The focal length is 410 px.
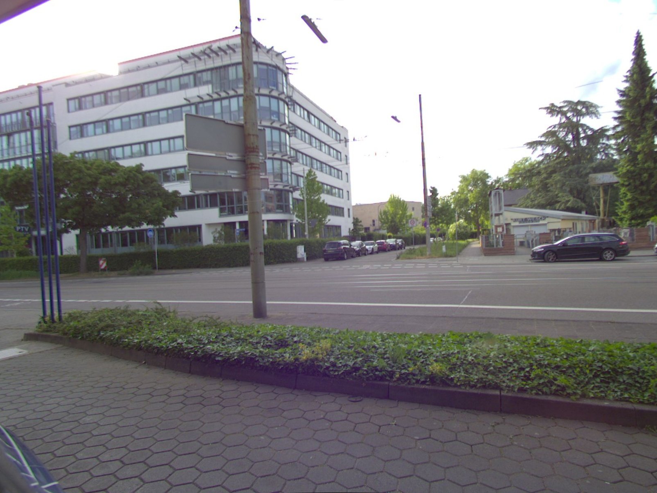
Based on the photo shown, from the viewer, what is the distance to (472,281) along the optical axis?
48.1 feet

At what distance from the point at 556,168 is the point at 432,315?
239 ft

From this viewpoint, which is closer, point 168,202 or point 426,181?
point 426,181

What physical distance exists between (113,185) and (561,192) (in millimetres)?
65493

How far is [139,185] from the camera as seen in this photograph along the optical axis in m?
31.8

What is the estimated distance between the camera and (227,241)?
38236mm

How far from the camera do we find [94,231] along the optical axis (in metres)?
33.0

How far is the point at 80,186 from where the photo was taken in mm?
36198

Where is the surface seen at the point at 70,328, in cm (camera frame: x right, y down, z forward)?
(-457, 141, 741)

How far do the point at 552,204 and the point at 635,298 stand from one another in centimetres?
7682

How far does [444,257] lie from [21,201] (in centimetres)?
3467

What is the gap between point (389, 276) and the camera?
18.8 m

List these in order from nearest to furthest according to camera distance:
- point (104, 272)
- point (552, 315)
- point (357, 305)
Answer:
point (552, 315) → point (357, 305) → point (104, 272)

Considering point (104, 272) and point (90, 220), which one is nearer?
point (90, 220)

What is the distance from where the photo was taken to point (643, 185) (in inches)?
1487

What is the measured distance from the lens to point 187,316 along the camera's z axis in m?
10.7

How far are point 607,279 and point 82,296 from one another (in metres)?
20.6

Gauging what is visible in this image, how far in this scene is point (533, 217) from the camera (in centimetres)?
4105

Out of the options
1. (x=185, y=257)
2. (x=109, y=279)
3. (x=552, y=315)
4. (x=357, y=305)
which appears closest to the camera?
(x=552, y=315)

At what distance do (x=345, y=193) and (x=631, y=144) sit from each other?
42.5 m

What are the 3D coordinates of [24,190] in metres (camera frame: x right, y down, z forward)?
(-22.09, -3.99, 30.51)

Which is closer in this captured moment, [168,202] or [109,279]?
[109,279]

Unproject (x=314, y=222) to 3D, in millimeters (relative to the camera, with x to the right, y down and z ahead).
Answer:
(-1228, -2082, 36279)
